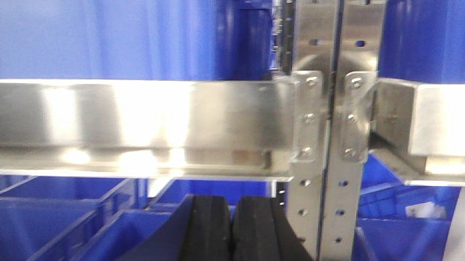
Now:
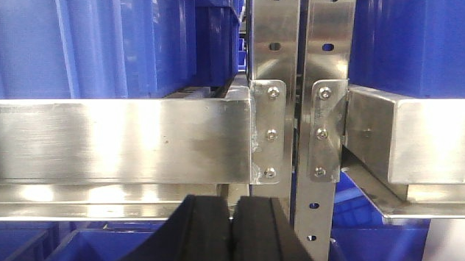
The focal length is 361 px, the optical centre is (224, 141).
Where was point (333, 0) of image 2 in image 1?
[366, 3]
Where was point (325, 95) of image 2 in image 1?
[356, 85]
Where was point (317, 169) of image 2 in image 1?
[347, 150]
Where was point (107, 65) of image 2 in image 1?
[181, 56]
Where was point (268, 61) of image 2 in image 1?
[307, 55]
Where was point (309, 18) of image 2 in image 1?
[344, 19]
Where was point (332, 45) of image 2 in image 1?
[363, 42]
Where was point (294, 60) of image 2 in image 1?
[330, 55]
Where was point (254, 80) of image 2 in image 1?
[294, 71]
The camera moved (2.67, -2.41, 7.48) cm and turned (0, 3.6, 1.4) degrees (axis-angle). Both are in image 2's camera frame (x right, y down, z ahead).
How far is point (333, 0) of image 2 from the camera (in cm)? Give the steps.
Match in image 1: (366, 3)
Lens distortion: small
Without the rotation = (366, 3) rotated by (0, -3.6, -1.4) degrees = (337, 3)
Disparity in x = 337 − 333 = 4 px, too small to triangulate
Depth by eye ≈ 37.0 cm
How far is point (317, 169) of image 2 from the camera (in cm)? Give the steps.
Match in image 1: (347, 150)
Lens distortion: small
Without the rotation = (347, 150) rotated by (0, -3.6, -1.4) degrees = (322, 147)
Disparity in y = 147 − 169 = -22 px
Pixels from centre = 147 − 141 = 6 px
Depth = (focal length × move down − pixels from centre × move ahead) / disparity = (361 × (-2.41) − 6 × 7.48) / (-22) = (-870.01 − 44.88) / (-22) = -914.89 / (-22) = 41.6 cm
